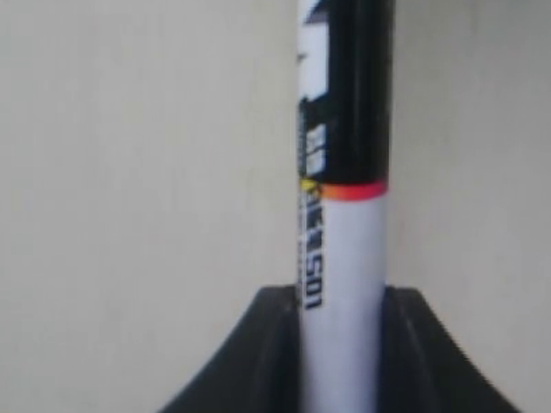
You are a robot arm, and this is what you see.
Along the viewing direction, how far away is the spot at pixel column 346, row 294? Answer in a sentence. The scene depth at the spot at pixel column 346, row 294 is 0.098m.
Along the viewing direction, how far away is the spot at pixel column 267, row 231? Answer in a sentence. The scene depth at the spot at pixel column 267, row 231 is 0.189m.
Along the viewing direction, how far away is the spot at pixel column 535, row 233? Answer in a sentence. The scene depth at the spot at pixel column 535, row 233 is 0.149m.
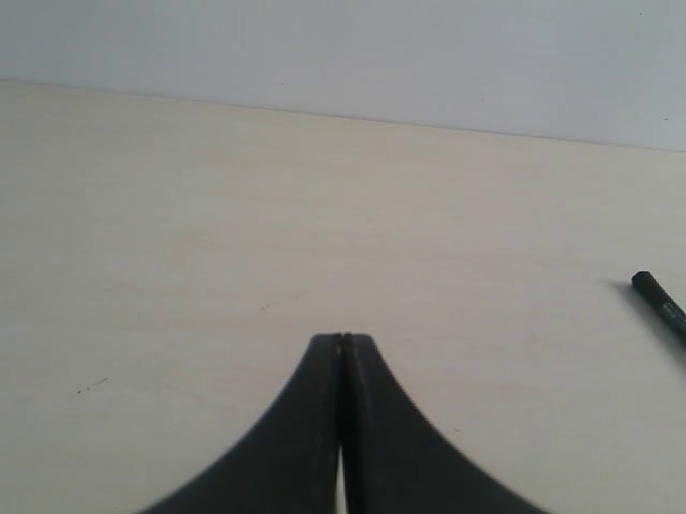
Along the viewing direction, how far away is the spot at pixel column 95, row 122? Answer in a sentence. The scene depth at the spot at pixel column 95, row 122 is 0.581m.
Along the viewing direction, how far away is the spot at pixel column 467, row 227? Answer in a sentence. The scene depth at the spot at pixel column 467, row 227 is 0.484m.
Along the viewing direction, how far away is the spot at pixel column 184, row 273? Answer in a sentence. The scene depth at the spot at pixel column 184, row 273 is 0.395m.
